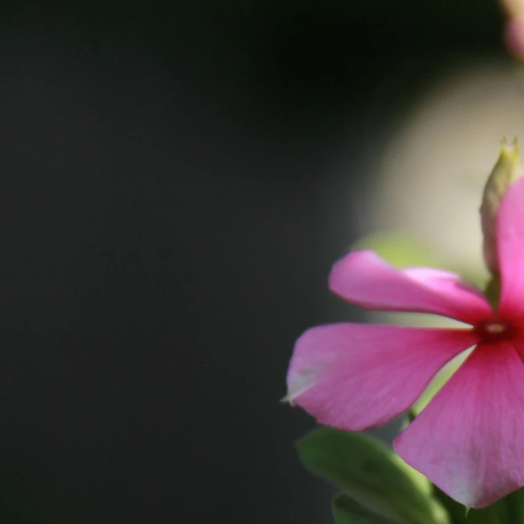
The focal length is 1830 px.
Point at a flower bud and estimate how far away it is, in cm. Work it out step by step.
Position in the image: (495, 198)
Endpoints: (487, 267), (510, 142)
Size in the image = sqrt((510 - 487)**2 + (267 - 142)**2) = 127 px
Actual size ~ 1.3 cm
Distance = focal length * actual size / size in the image = 1830 * 1.3 / 127 = 18.7 cm
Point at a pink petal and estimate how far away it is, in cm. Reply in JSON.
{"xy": [490, 430], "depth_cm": 18.1}
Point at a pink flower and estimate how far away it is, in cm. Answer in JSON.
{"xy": [520, 338], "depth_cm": 19.3}
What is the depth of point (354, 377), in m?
0.19
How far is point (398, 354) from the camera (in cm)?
19.0
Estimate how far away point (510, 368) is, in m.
0.19
